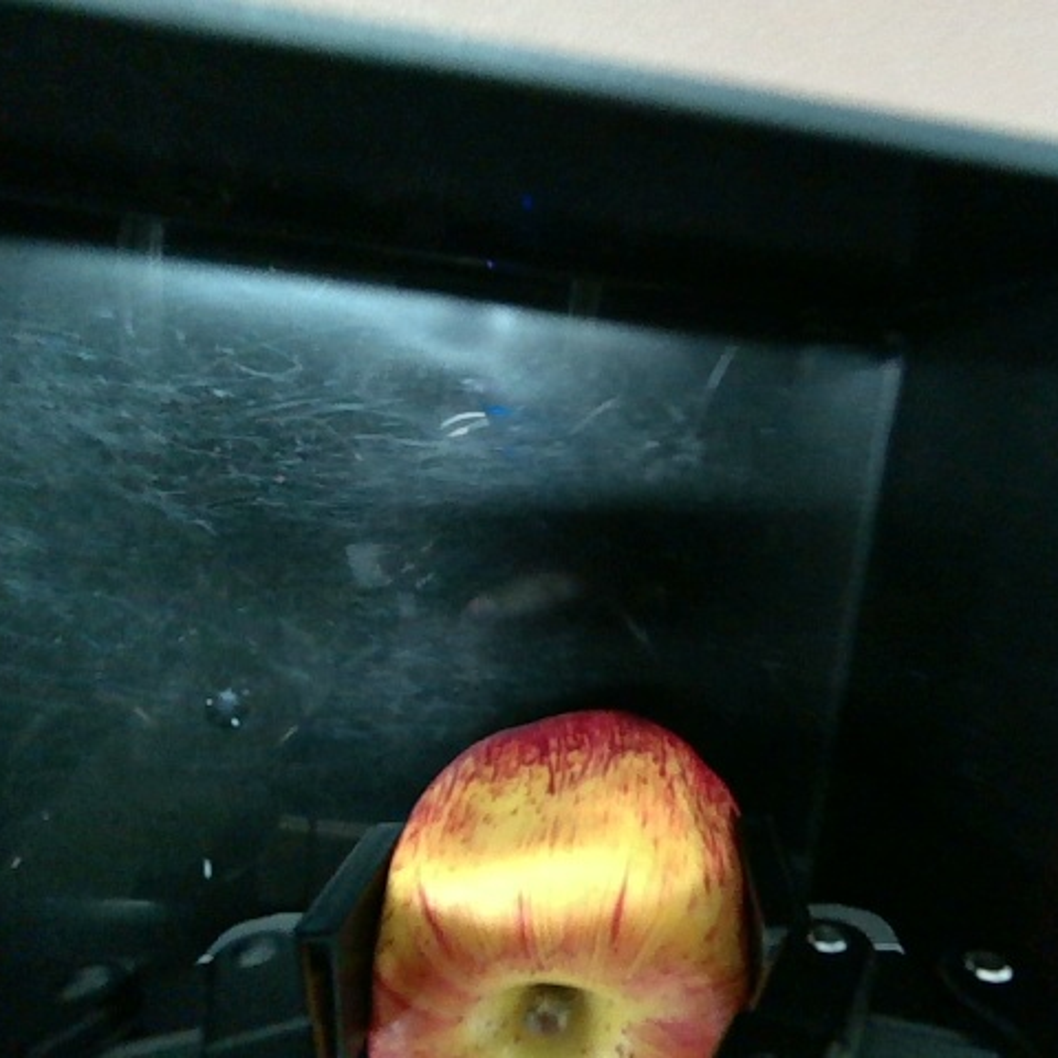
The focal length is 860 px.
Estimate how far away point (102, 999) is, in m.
0.102
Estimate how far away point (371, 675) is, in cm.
20.5
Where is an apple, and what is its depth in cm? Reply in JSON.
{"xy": [567, 829], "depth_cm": 13.2}
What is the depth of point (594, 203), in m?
0.139
